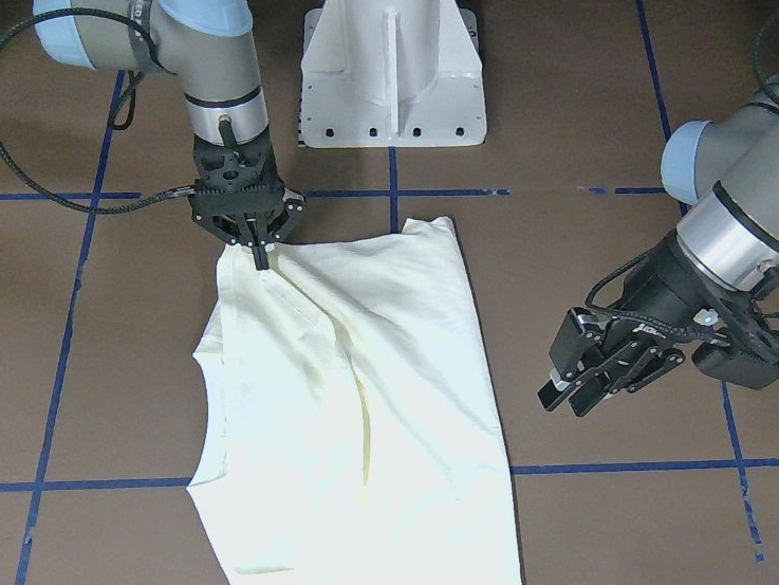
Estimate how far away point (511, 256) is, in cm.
96.7
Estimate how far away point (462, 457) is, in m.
0.836
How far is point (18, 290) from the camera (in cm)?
91.7
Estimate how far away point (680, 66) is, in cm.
112.4
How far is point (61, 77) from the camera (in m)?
1.064
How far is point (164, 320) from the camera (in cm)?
90.1
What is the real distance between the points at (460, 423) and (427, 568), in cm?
17.0
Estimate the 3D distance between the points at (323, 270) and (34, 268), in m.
0.366
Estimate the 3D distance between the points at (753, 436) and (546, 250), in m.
0.349
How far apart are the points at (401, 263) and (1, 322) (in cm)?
49.2
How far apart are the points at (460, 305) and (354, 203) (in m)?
0.218
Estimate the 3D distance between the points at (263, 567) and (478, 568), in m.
0.226
